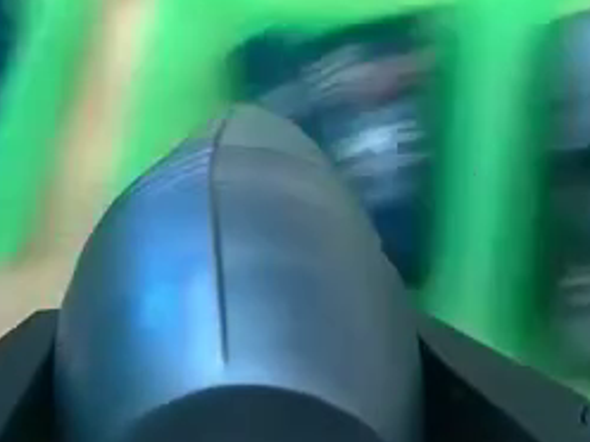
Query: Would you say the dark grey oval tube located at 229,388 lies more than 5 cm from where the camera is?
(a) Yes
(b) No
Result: (a)
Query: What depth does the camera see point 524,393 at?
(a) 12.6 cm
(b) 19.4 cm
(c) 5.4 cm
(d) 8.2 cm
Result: (d)
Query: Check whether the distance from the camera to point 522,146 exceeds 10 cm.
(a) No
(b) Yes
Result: (b)
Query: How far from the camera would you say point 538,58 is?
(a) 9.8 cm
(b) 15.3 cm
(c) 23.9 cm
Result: (c)
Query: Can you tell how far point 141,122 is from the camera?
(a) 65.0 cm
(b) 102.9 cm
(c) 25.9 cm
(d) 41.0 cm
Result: (c)
